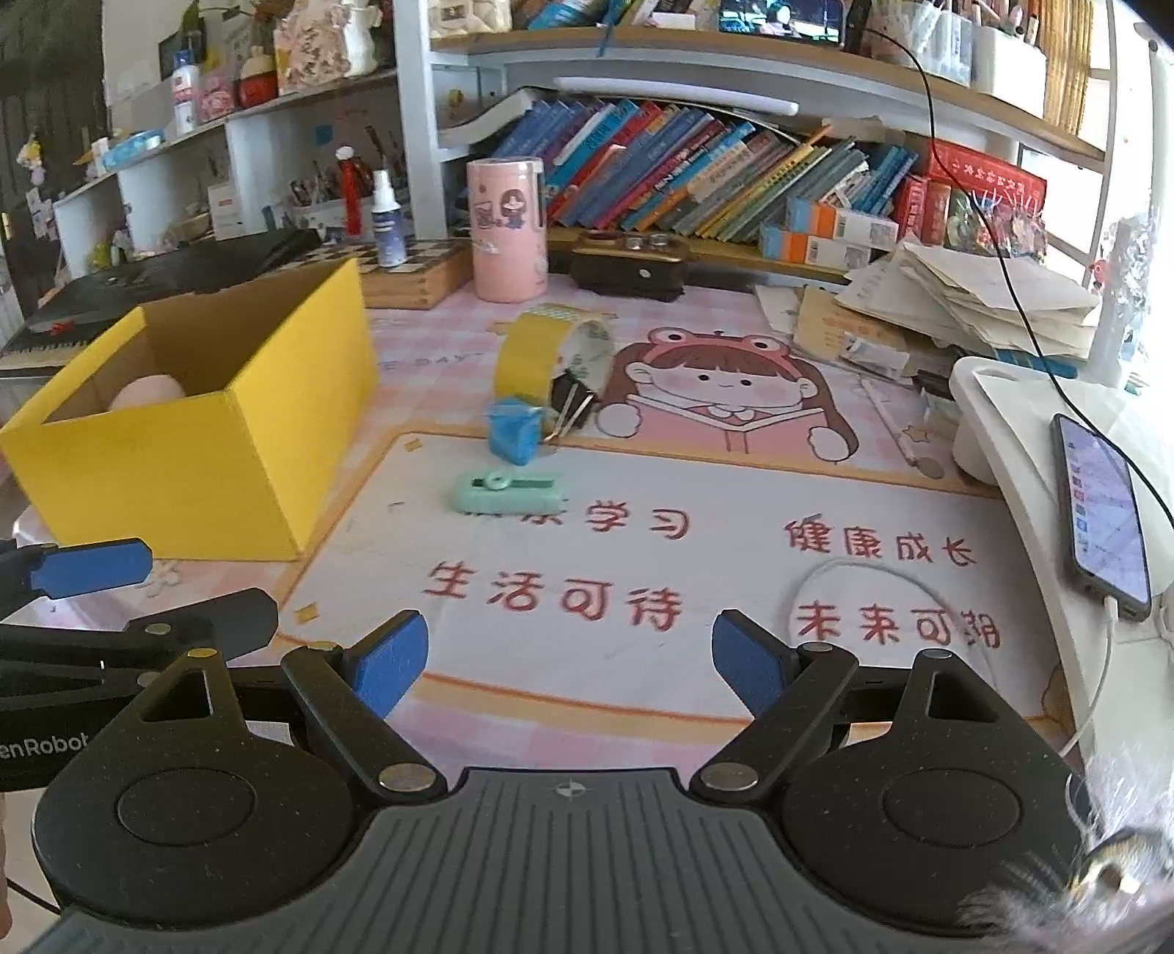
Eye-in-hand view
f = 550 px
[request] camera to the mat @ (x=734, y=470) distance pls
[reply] Roughly 14.2 inches.
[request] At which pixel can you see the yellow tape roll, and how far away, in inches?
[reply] (x=547, y=353), 13.5 inches
